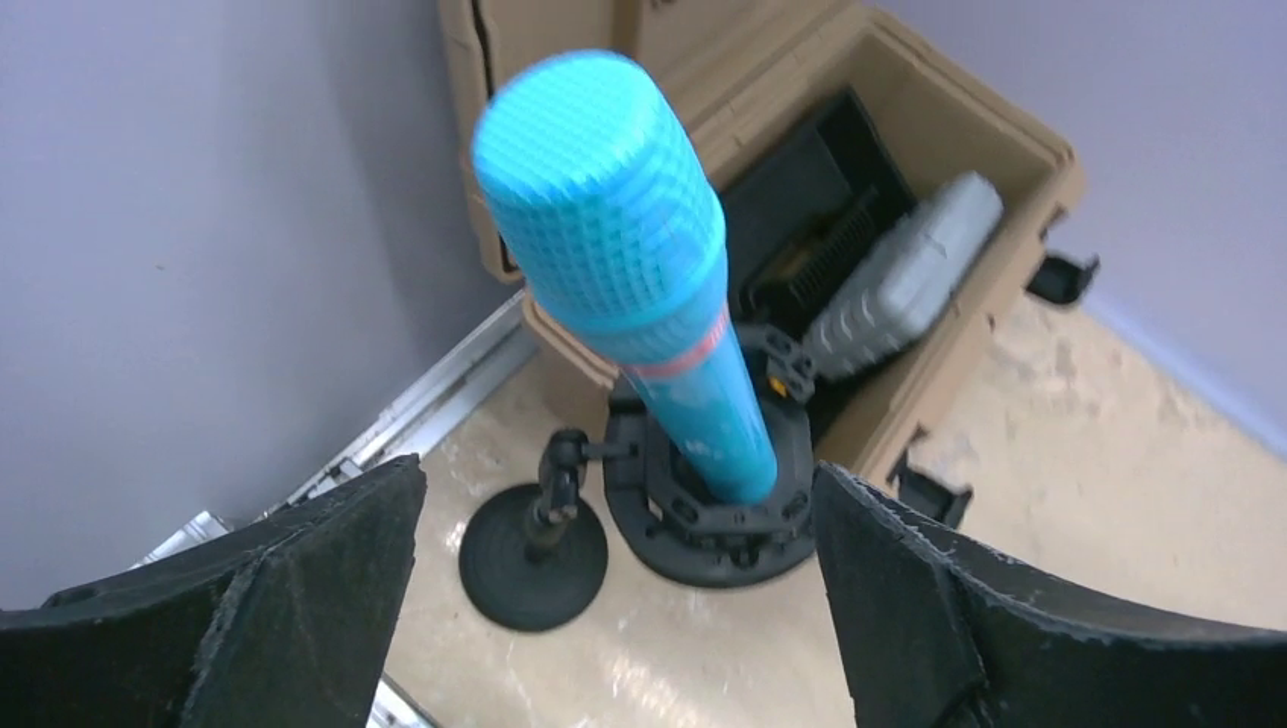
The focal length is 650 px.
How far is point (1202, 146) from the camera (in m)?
0.573
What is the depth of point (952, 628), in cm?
8.3
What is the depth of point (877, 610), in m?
0.108
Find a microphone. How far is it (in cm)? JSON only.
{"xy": [601, 200], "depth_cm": 10.7}
